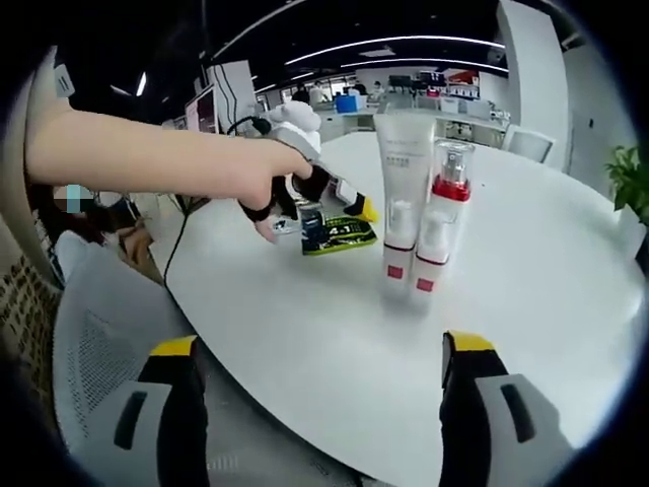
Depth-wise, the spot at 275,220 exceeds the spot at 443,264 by 27.0 cm.
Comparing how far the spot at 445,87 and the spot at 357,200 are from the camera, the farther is the spot at 445,87.
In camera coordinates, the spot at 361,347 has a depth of 19.5 cm.
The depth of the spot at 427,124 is 15.5 cm.
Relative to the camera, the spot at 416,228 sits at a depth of 17.3 cm.
